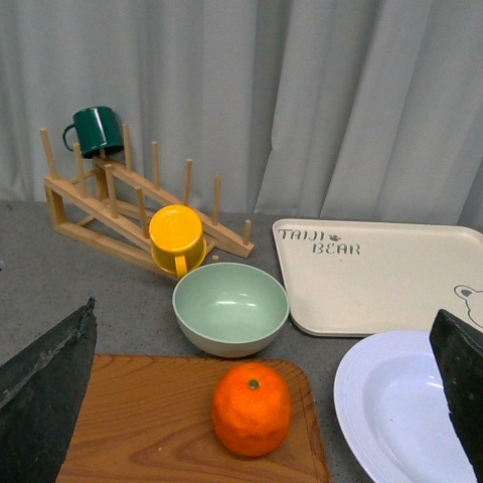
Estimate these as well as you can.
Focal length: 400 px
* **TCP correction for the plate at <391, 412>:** Right: 165 mm, then down: 288 mm.
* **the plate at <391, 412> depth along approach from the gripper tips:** 194 mm.
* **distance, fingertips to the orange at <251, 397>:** 256 mm.
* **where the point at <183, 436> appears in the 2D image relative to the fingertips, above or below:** Below.
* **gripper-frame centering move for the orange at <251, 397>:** Right: 13 mm, then down: 209 mm.
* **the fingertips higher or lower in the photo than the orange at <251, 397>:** Higher.
